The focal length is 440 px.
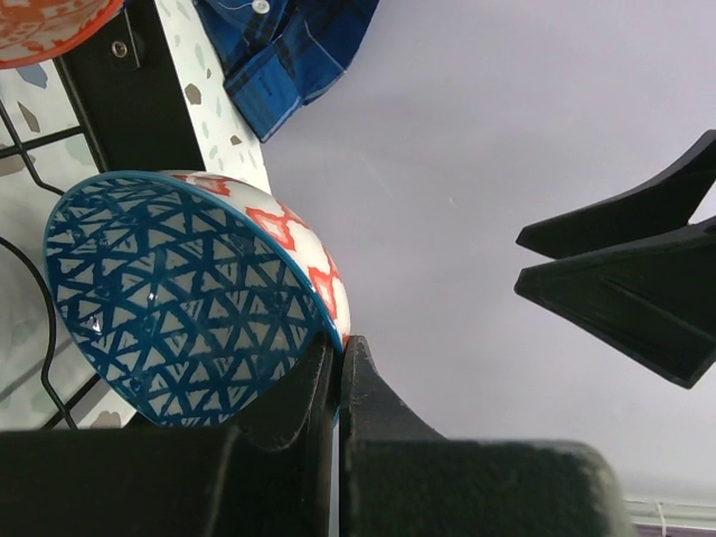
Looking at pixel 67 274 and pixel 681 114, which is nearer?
pixel 67 274

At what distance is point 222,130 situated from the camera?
1.086 feet

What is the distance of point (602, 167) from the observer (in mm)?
415

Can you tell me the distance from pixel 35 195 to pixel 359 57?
30.7cm

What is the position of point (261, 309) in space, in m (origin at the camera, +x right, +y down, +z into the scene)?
(-0.040, 0.014, 0.170)

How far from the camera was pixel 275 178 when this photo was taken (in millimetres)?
467

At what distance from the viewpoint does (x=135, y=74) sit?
0.16 meters

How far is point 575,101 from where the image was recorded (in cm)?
39.3

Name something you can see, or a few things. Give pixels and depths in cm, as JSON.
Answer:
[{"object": "red-patterned bowl", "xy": [179, 302], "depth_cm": 17.5}]

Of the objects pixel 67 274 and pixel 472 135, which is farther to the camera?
pixel 472 135

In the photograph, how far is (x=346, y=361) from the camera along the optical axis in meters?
0.12

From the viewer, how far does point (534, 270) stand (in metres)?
0.20

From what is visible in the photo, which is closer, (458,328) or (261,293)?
(261,293)

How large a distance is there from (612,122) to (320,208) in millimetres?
296

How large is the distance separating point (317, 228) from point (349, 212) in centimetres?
4.3

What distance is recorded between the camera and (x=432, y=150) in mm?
434

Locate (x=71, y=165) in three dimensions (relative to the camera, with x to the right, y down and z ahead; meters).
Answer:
(-0.136, -0.050, 0.200)

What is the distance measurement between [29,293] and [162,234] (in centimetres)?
7.0
